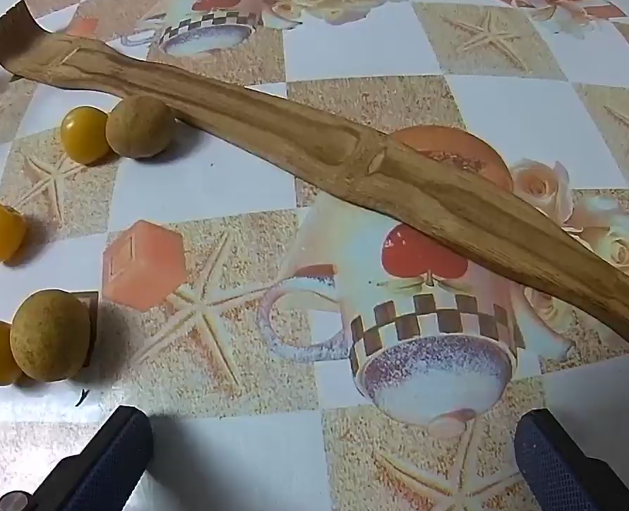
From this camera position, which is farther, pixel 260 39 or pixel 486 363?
pixel 260 39

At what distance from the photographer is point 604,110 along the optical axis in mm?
161

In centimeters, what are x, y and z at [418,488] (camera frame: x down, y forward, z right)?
(6.1, 10.1, 2.7)

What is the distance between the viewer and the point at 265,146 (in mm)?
143

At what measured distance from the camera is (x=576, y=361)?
113mm

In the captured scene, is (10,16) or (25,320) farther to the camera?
(10,16)

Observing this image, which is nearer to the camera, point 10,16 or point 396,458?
point 396,458

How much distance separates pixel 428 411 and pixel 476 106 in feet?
0.39

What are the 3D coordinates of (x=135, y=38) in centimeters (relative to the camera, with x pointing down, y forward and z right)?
(-11.4, 19.3, -9.3)

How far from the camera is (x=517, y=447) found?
0.10 m

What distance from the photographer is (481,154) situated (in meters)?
0.15

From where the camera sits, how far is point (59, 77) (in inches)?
6.85

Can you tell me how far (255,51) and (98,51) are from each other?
80 millimetres

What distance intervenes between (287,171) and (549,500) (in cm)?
12.6

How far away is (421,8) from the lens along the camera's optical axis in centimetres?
19.3

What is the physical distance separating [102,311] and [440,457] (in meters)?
0.11

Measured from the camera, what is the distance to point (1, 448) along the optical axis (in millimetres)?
106

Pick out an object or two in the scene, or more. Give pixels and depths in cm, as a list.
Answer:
- table (469,16): 19.1 cm
- longan (50,335): 10.2 cm
- wooden back scratcher (398,200): 13.0 cm
